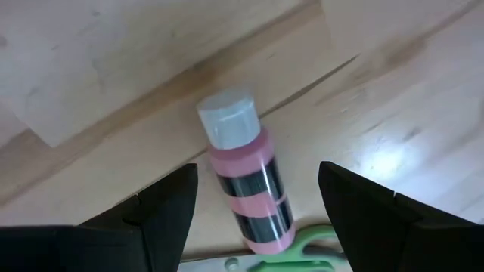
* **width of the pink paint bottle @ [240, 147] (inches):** 1.2
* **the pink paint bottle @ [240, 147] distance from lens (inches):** 4.7
